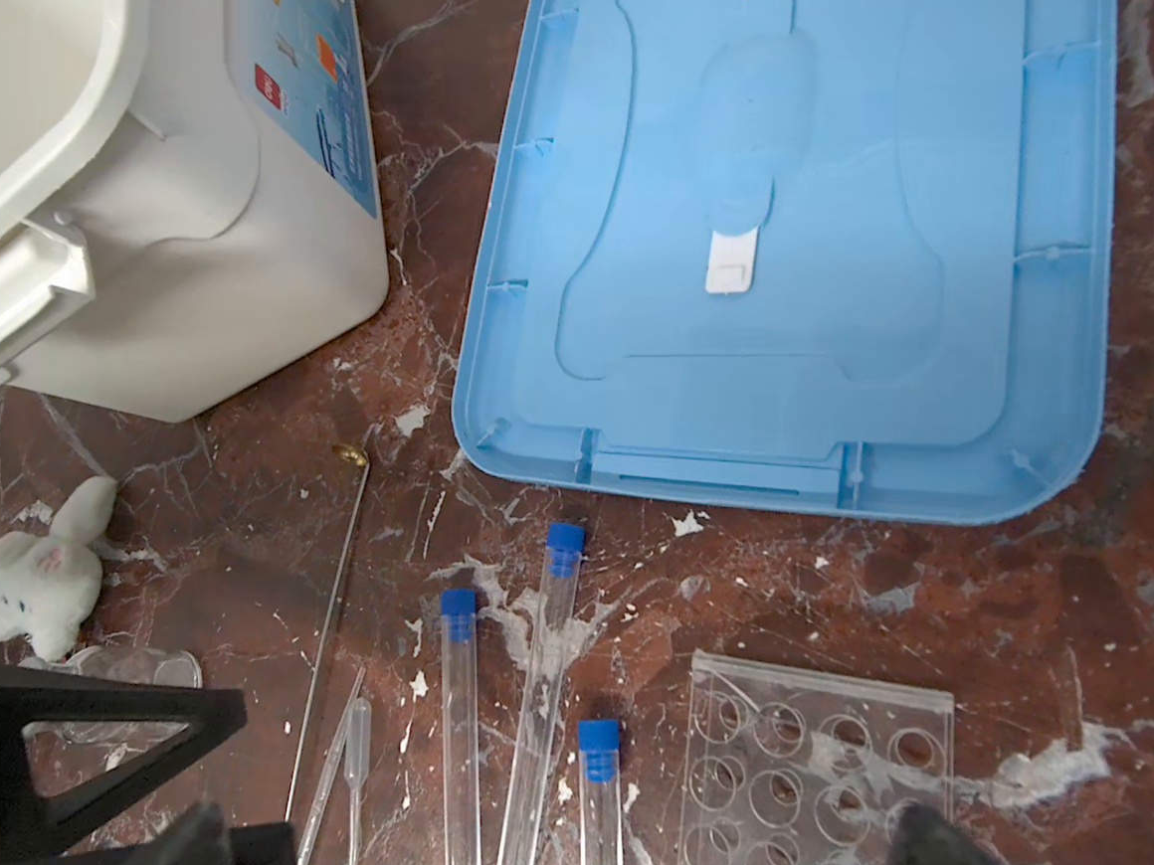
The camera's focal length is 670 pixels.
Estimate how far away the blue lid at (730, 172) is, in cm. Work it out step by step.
Real size: about 25.6 cm
Edges: (498, 162), (1110, 189)
Apparent size = sqrt((1110 - 498)^2 + (189 - 162)^2) = 613 px
Distance from the camera = focal length * real size / apparent size = 670 * 25.6 / 613 = 28.0 cm
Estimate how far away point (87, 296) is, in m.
0.259
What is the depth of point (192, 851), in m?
0.084
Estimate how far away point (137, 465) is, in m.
0.454
